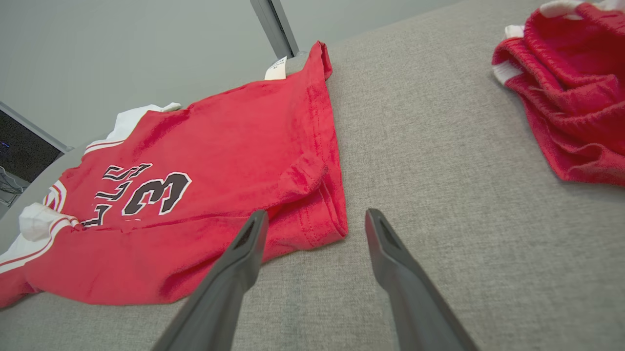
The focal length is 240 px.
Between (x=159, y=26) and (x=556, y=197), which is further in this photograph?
(x=159, y=26)

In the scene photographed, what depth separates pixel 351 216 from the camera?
14.8cm

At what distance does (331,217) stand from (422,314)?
0.08 meters

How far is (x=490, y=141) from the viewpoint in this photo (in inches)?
5.71

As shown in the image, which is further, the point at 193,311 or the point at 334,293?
the point at 334,293

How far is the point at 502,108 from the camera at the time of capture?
0.16 meters

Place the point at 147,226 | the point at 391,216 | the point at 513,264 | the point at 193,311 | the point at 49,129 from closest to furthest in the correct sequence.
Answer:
1. the point at 193,311
2. the point at 513,264
3. the point at 391,216
4. the point at 147,226
5. the point at 49,129

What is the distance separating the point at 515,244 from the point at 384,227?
2.81 inches

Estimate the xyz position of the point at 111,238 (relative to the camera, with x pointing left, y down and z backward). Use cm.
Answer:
(17.4, 3.8, -20.4)

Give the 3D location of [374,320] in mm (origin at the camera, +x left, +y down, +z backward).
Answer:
(-30, 61, -115)

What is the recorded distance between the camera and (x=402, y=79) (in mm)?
207

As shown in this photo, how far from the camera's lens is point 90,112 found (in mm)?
824

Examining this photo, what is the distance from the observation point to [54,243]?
0.22m

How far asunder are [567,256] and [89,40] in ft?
3.30

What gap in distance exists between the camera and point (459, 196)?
0.13 m

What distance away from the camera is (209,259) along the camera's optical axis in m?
0.16

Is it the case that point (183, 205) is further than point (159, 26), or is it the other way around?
point (159, 26)

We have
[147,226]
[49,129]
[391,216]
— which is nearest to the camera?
[391,216]

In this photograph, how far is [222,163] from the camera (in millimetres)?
220

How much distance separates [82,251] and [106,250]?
0.03m

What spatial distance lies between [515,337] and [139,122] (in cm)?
40.9

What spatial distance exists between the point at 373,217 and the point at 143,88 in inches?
36.08

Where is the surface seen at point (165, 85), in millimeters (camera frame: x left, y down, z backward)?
(451, -336, -731)
